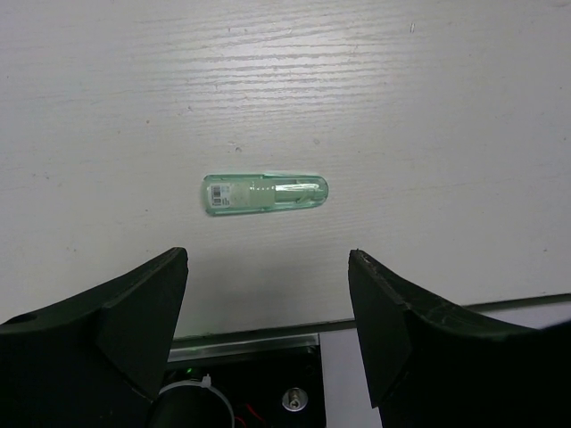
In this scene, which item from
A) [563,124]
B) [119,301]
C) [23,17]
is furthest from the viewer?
[563,124]

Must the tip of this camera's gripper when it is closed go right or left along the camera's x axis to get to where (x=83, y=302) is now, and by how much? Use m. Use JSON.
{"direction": "left", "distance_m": 0.043}

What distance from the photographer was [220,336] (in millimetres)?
263

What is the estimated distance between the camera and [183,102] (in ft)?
0.766

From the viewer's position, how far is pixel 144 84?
0.231 meters

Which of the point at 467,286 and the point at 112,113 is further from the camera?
the point at 467,286

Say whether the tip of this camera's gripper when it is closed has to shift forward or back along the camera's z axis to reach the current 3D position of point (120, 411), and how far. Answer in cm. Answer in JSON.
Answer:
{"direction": "back", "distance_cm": 6.0}

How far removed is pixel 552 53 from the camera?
23.8 centimetres

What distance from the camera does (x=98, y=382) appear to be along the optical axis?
0.078 metres

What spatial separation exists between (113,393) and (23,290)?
0.219 metres

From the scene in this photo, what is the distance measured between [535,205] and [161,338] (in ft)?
0.889

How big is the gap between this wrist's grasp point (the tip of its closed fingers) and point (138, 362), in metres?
0.065

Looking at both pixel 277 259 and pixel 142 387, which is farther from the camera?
pixel 277 259

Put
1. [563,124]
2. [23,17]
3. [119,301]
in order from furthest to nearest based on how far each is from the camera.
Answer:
[563,124] > [23,17] > [119,301]

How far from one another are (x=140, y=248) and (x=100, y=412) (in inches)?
7.05

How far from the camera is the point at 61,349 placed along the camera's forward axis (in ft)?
0.213

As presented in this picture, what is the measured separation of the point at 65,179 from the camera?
9.39 inches

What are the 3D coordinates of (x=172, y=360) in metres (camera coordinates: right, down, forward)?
(-0.079, 0.106, 0.258)

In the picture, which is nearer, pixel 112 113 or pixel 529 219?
pixel 112 113

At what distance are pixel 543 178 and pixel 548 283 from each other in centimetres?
8.1

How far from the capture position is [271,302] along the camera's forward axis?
0.259 m

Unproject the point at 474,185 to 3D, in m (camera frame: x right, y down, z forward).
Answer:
(0.141, -0.023, 0.251)

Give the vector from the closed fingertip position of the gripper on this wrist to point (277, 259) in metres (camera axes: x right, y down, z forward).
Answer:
(0.004, 0.014, 0.104)

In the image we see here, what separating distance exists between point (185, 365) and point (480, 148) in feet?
0.871

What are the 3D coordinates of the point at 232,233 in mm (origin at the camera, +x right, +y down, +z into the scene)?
(-33, 11, 249)

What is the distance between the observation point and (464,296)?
0.264 metres

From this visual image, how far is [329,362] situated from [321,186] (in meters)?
0.134
